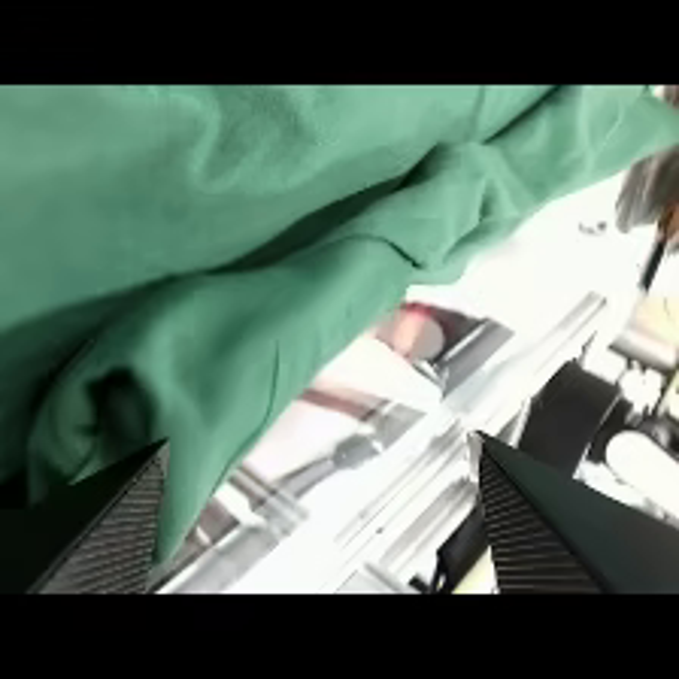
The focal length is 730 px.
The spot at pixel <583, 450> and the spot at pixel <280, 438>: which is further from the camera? I'd go with the spot at pixel <583, 450>.
